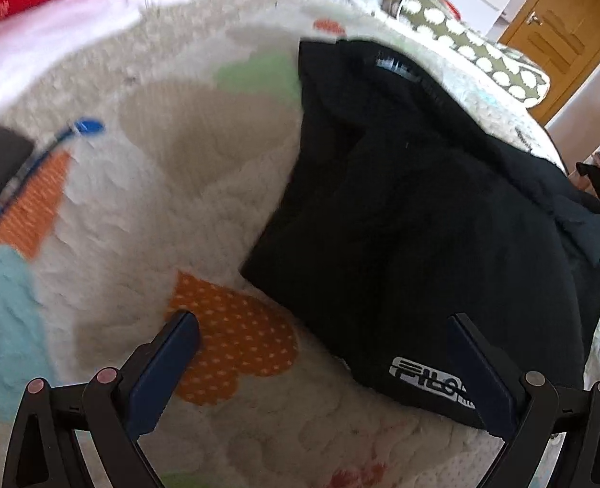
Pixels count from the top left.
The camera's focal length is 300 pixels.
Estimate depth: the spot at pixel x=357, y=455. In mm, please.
104 mm
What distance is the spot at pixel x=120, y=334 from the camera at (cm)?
10.3 cm
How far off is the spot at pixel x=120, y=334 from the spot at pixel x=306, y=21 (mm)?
398 mm
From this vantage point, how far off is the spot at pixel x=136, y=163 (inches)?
5.7 in
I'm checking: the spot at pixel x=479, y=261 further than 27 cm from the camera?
no
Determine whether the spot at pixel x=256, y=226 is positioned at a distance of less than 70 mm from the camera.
no
